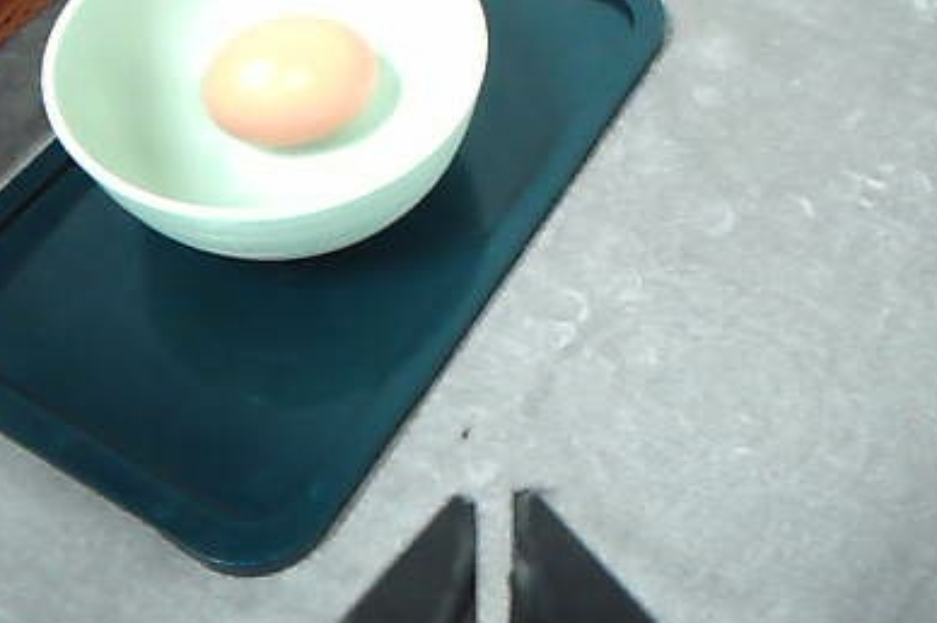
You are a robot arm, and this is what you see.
**Question:** Could you tell me whether the egg would fit into a gap 27 mm wide?
**Answer:** no

**Question:** The green bowl — depth?
**Answer:** 363 mm

**Question:** What is the Euclidean distance between the green bowl at (136, 39) and the egg at (291, 78)?
**Answer:** 52 mm

